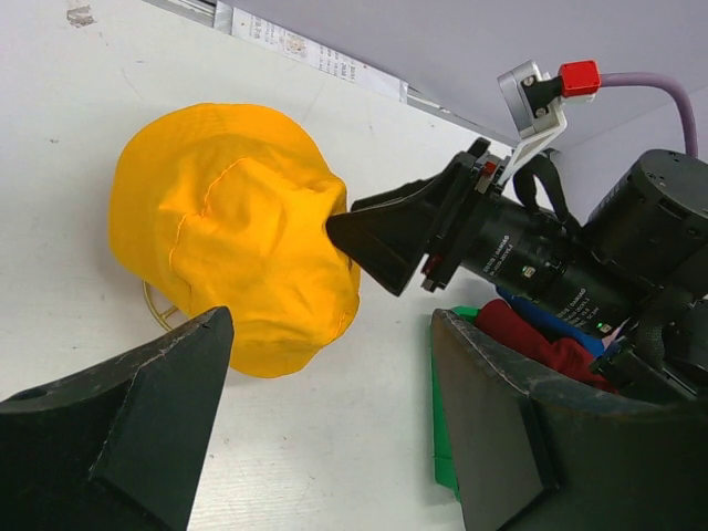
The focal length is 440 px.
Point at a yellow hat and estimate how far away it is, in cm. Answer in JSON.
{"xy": [225, 198], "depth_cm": 27.0}
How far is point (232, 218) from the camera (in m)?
0.266
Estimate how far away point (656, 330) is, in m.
0.245
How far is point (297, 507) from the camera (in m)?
0.478
